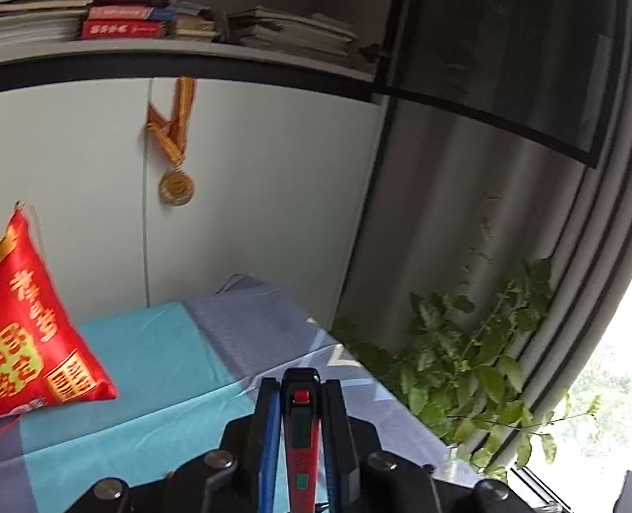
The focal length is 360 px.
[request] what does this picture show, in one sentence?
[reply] it shows a robot gripper in a room with a cloth-covered surface, white cabinets, a red cushion and a green plant near a window.
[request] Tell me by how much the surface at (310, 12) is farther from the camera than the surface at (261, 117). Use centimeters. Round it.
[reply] It's 22 centimeters farther away.
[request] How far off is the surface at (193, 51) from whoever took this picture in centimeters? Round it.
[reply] Roughly 53 centimeters.
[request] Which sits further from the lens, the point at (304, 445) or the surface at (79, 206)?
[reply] the surface at (79, 206)
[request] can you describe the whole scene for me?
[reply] a black gripper reaches over a bed or table covered in a teal and grey-blue cloth, holding a slim red and black object. a shiny red cushion with gold writing sits on the left, and a medal hangs against white cabinet doors with books and papers above. on the right there's a leafy green plant by grey curtains and a bright window.
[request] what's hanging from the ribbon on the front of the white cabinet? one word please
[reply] medal
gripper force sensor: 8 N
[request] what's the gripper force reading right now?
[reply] 8 N
